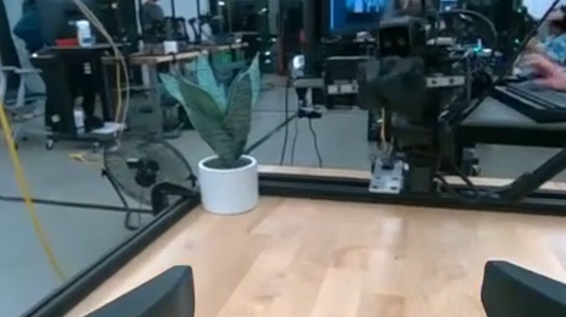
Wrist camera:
Query: Along the viewing direction, how far away is the point at 127,30?
Result: Depth: 5.02m.
Query: whether the point at 74,186 is farther from the viewer than the point at 28,126
Result: no
Query: What is the depth value of the point at 272,231?
Result: Somewhere near 0.69m.
Query: the camera and the point at 80,199 less than 2m apart?
Result: no
